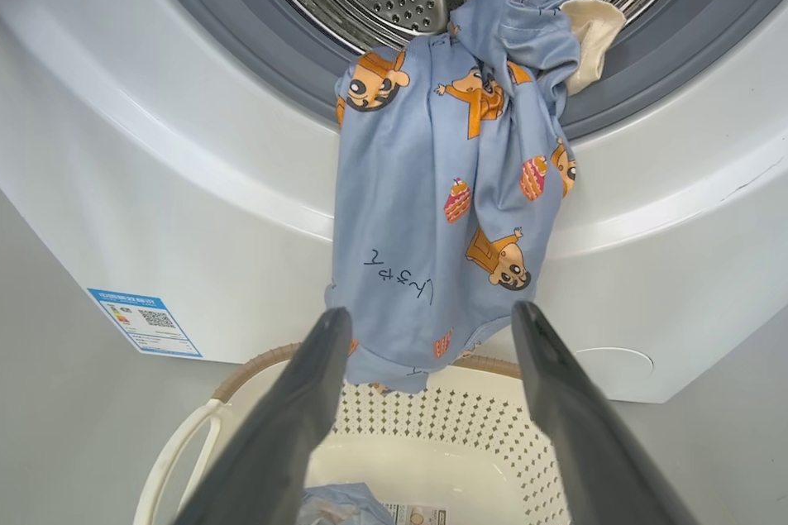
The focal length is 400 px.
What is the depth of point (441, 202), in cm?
21.4
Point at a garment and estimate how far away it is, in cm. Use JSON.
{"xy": [436, 203], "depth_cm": 21.5}
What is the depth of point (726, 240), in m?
0.26
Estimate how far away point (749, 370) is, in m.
0.50
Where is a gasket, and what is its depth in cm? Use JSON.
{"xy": [684, 38], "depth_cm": 18.9}
